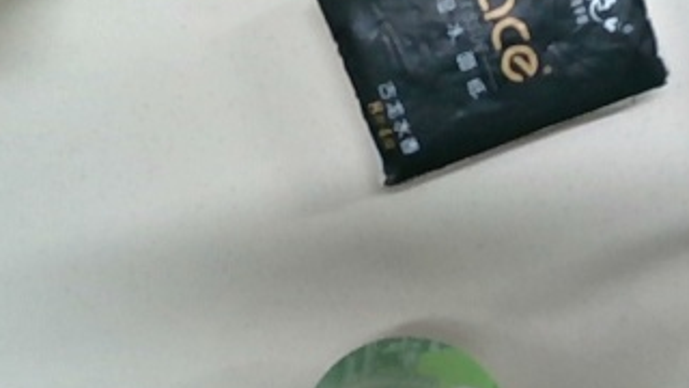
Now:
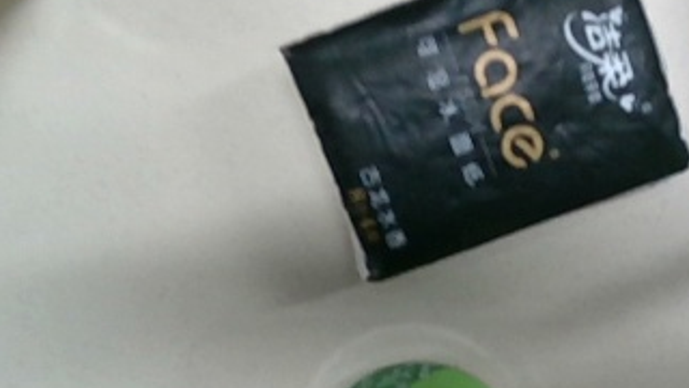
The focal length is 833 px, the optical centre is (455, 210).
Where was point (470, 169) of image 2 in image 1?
[474, 83]
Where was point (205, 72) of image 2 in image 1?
[238, 4]
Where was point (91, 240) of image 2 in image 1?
[137, 156]
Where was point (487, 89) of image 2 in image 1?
[489, 13]
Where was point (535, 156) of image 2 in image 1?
[530, 72]
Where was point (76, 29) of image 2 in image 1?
out of view
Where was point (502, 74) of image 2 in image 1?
out of view
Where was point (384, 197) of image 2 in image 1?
[399, 109]
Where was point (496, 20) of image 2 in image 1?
out of view
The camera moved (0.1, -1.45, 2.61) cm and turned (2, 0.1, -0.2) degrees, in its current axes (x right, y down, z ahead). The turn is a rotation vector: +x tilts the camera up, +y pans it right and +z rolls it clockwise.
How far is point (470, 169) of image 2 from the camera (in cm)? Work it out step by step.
Same point in image 1: (474, 83)
Lens distortion: small
With the camera's turn undone = (474, 83) rotated by (-2, -0.1, 0.2) degrees = (473, 113)
Parallax in y = 113 - 169 = -56 px
Pixels from centre = 113 - 210 = -97 px
Depth = (focal length × move down - pixels from centre × move ahead) / parallax = (833 × (-1.45) - (-97) × 2.61) / (-56) = (-1207.85 - (-253.17)) / (-56) = -954.68 / (-56) = 17.0 cm
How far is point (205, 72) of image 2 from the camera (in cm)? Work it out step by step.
Same point in image 1: (238, 4)
Lens distortion: small
With the camera's turn undone = (238, 4) rotated by (-2, -0.1, 0.2) degrees = (239, 34)
Parallax in y = 34 - 72 = -38 px
Pixels from centre = 34 - 210 = -176 px
Depth = (focal length × move down - pixels from centre × move ahead) / parallax = (833 × (-1.45) - (-176) × 2.61) / (-38) = (-1207.85 - (-459.36)) / (-38) = -748.49 / (-38) = 19.7 cm
